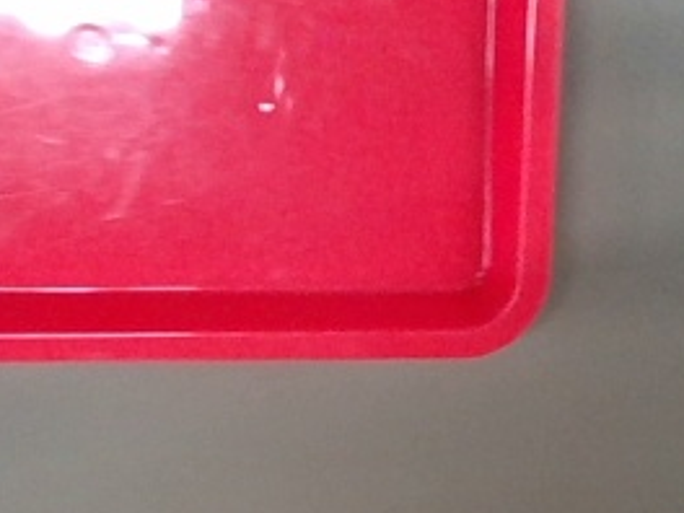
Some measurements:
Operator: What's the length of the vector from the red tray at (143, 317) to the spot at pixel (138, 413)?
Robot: 5.4 cm
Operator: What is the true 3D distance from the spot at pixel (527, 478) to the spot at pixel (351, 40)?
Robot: 22.5 cm
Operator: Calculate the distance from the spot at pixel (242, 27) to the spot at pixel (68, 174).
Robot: 10.0 cm
